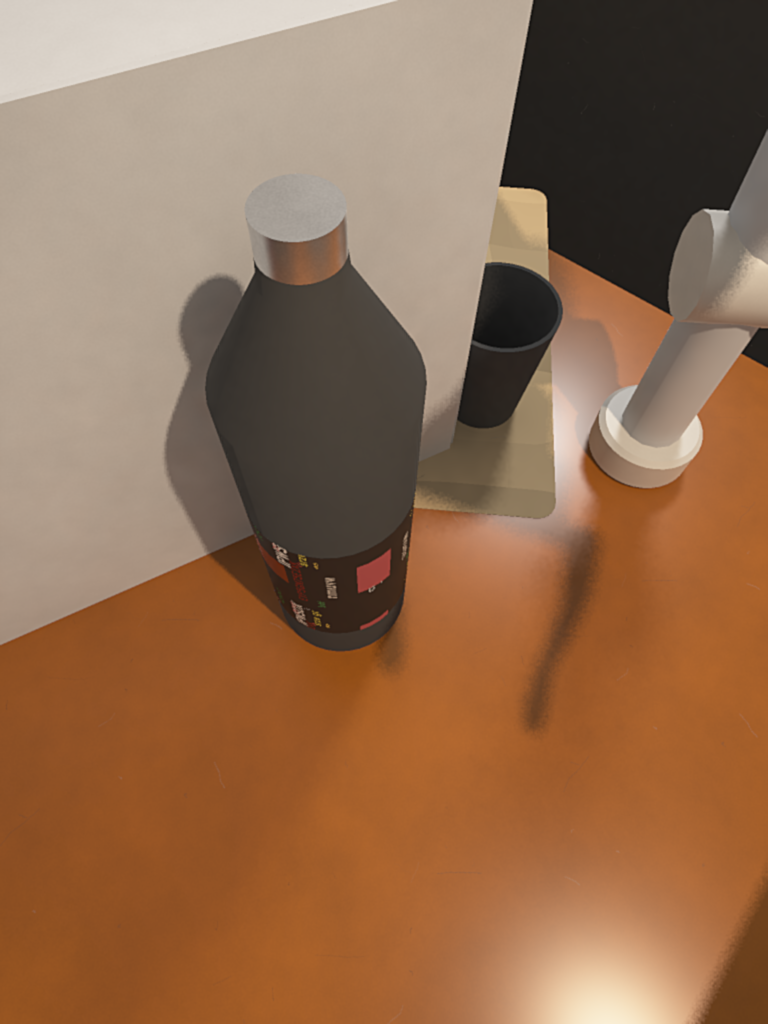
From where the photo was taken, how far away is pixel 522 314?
50.0 cm

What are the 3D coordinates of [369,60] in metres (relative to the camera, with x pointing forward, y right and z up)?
(0.244, -0.005, 0.165)

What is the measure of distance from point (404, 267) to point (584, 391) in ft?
0.880

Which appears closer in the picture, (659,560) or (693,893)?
(693,893)

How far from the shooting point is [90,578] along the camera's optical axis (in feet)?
1.432

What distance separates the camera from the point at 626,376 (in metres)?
0.564

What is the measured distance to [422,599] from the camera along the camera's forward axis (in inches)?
18.48

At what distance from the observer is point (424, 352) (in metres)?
0.408

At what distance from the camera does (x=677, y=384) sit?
1.413 ft

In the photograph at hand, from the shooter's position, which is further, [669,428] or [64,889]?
[669,428]

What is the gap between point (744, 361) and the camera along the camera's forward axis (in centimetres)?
57.3

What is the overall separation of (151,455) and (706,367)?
334 millimetres

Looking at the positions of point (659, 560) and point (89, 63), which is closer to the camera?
point (89, 63)

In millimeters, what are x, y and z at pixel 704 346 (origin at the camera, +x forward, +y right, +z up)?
(398, 191, 98)

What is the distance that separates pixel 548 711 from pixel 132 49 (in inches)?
15.79

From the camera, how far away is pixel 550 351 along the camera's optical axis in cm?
57.6

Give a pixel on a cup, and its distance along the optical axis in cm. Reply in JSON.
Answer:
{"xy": [507, 324], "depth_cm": 51.5}

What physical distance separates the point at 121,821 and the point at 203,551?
6.98 inches
